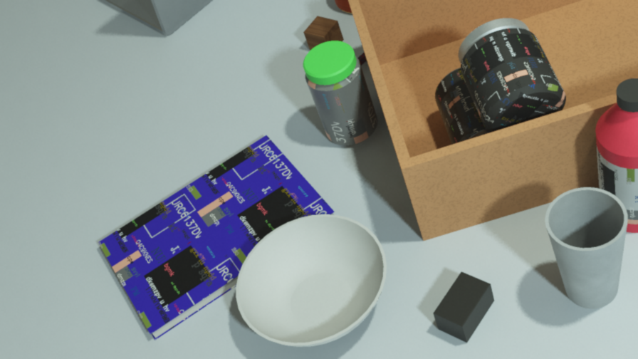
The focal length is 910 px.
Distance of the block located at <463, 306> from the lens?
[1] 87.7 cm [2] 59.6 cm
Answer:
[1] 87.7 cm
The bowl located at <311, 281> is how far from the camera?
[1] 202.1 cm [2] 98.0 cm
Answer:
[2] 98.0 cm
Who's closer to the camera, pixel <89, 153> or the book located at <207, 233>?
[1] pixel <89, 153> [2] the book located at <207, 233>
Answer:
[2] the book located at <207, 233>
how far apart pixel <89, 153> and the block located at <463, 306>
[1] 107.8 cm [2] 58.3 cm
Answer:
[2] 58.3 cm
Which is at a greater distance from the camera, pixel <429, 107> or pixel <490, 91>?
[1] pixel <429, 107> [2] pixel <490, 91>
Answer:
[1] pixel <429, 107>
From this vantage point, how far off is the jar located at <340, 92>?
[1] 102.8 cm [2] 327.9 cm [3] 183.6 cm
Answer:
[1] 102.8 cm
